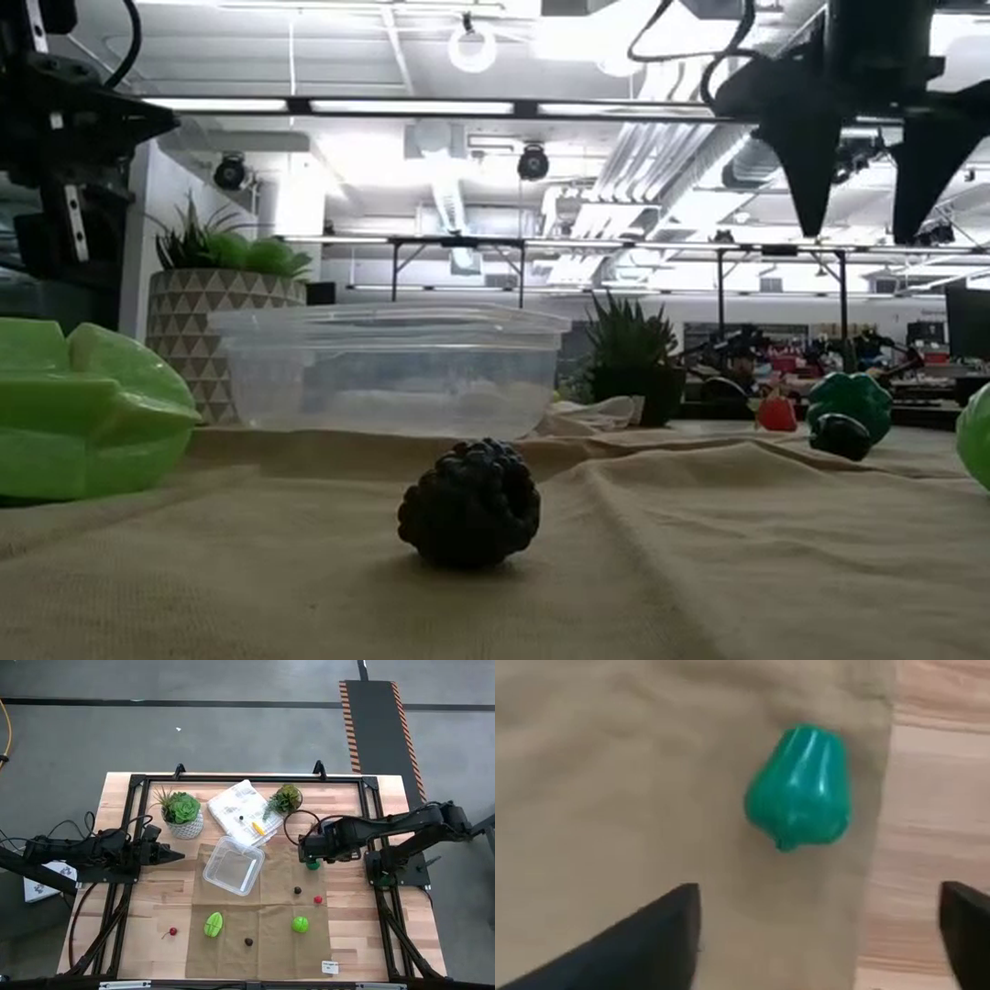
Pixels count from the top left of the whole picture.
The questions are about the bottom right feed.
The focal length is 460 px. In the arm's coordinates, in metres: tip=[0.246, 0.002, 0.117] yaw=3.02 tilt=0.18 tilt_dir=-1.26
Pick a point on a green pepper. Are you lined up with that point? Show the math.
Green pepper: at (800, 786)
Going straight down, the gripper lands at: (822, 821)
Error right in the image ≈ -0.010 m
Error up in the image ≈ 0.015 m
Image right, in the arm's axes = (cos(yaw), sin(yaw)) = (cos(3.02), sin(3.02)) = (-0.993, 0.121)
Image up, in the arm's axes = (-sin(yaw), cos(yaw)) = (-0.121, -0.993)
Move = error right × image right + error up × image up = -0.010 × (-0.993, 0.121) + 0.015 × (-0.121, -0.993) = (0.008, -0.016) m
Target = tip + move = (0.246, 0.002) + (0.008, -0.016) = (0.254, -0.014) m
Distance to move = √(0.008² + (-0.016)²) = 0.018 m
Lined up (within 0.02 m)? 0.018 < 0.02, so yes
